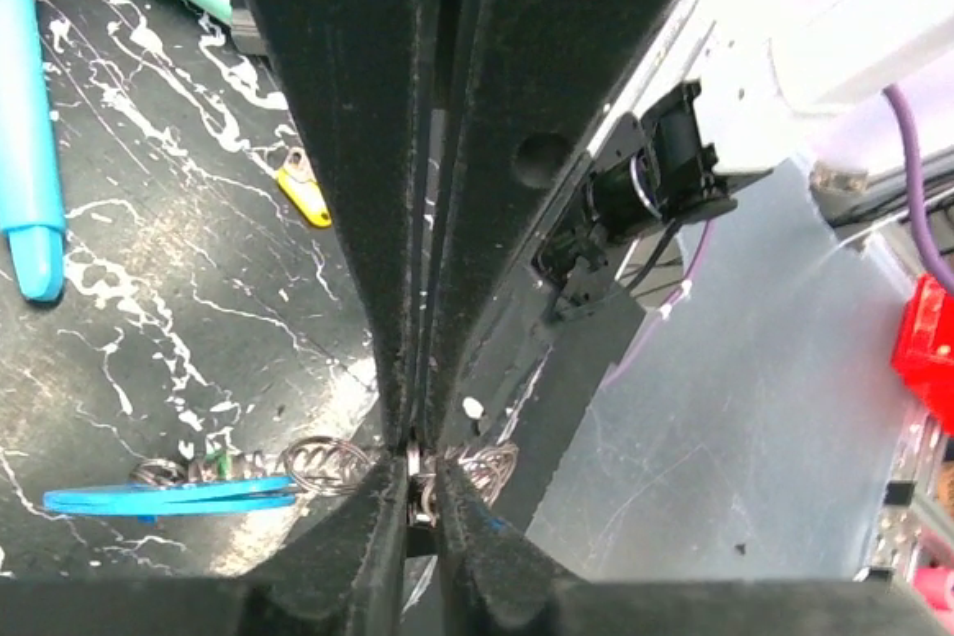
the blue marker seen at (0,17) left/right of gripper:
left
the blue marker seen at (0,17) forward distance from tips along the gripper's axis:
28.2 centimetres
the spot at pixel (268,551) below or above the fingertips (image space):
below
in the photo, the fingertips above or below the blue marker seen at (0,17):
below
